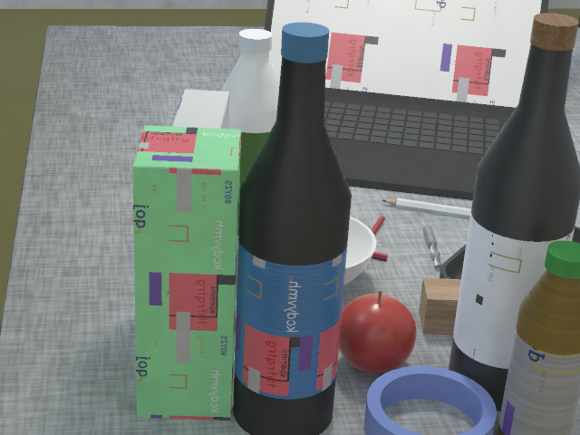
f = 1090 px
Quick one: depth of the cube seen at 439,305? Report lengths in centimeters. 91.9 centimetres
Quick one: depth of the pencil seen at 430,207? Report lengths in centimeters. 113.2 centimetres
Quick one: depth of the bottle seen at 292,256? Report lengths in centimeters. 72.1 centimetres
